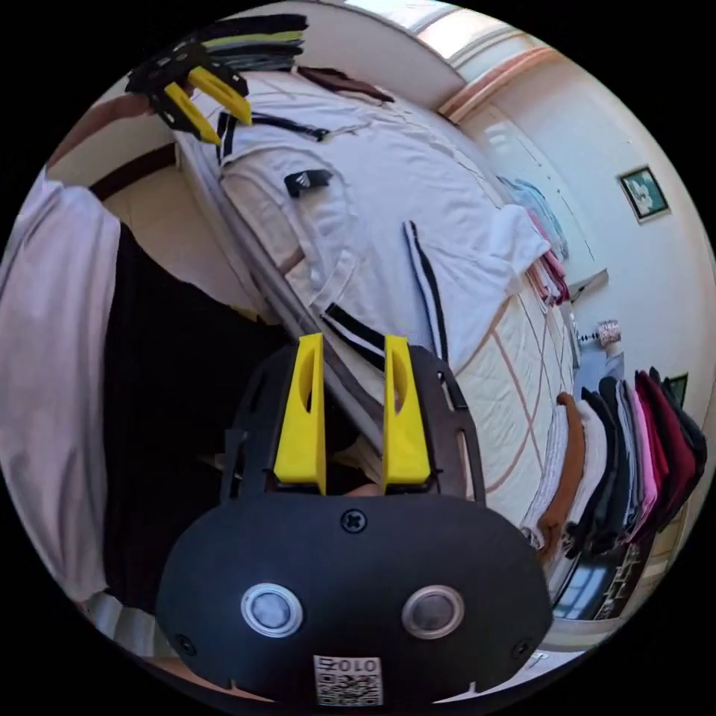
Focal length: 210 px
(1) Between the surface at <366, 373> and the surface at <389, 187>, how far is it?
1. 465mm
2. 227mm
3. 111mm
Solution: 2. 227mm
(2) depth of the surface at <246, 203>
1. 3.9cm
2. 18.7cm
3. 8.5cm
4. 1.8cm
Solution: 2. 18.7cm
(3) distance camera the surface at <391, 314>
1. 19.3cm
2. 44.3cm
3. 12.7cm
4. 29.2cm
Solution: 1. 19.3cm
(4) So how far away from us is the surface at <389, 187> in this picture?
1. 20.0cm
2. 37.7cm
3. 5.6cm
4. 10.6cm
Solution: 1. 20.0cm
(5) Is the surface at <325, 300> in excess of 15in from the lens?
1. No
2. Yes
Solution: 1. No
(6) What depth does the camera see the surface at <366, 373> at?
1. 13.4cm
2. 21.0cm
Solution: 2. 21.0cm
